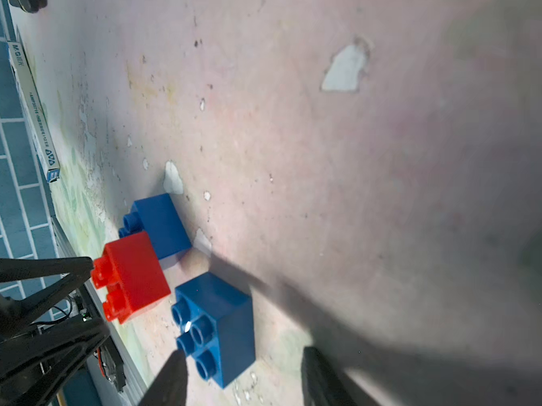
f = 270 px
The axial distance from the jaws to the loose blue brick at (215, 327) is 7 mm.
